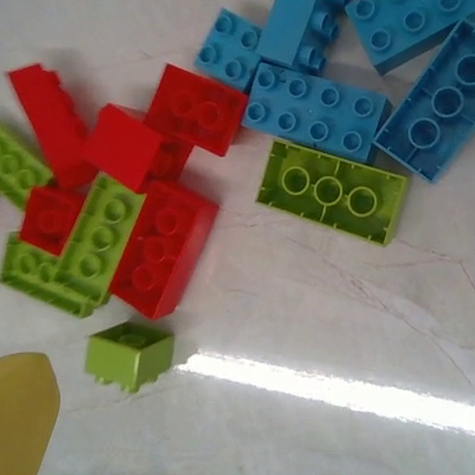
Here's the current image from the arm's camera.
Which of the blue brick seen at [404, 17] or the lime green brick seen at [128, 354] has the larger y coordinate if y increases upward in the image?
the blue brick
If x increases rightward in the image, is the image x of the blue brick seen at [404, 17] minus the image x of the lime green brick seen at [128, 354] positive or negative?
positive
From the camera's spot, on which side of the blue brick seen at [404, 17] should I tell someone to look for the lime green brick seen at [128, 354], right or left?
left
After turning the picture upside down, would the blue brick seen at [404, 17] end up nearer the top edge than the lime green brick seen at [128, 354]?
no
